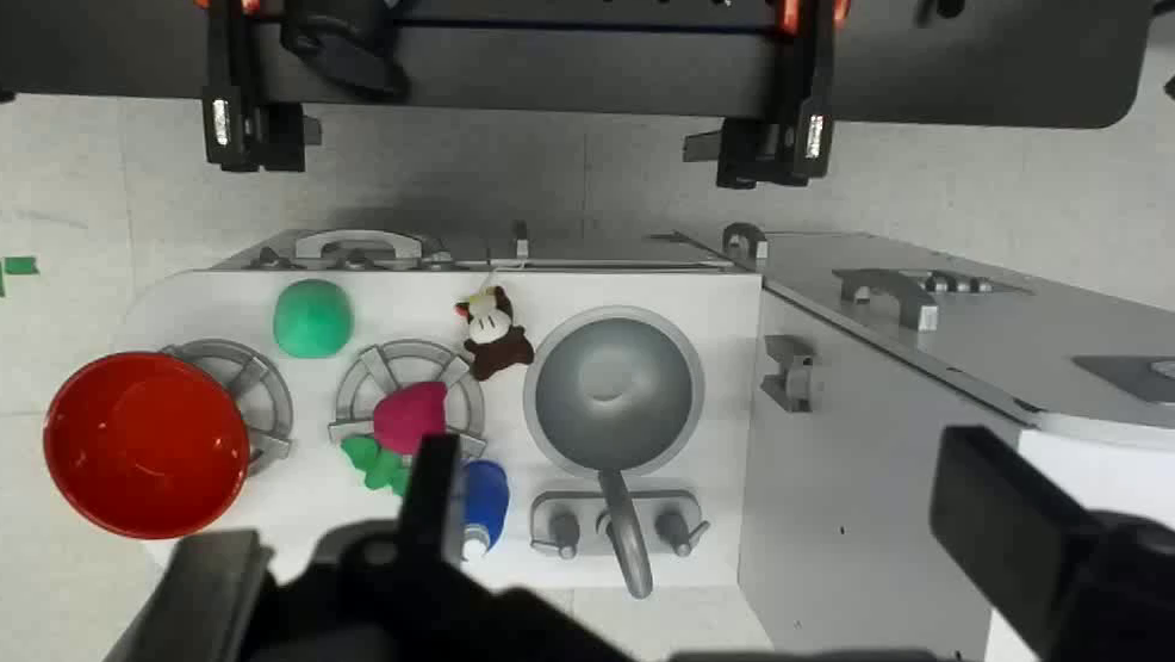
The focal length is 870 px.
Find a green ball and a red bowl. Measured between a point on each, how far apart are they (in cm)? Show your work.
Green ball: at (315, 322), depth ≈ 70.5 cm
Red bowl: at (145, 439), depth ≈ 74.8 cm
Difference in the image plane ≈ 18.4 cm
Depth difference = 74.8 - 70.5 = 4.3 cm
Straight-line distance = √(difference in the image plane² + depth difference²) = √(18.4² + 4.3²) = 18.9 cm
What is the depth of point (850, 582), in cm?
59.0
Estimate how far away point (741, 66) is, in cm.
69.0
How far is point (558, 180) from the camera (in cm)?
116.2
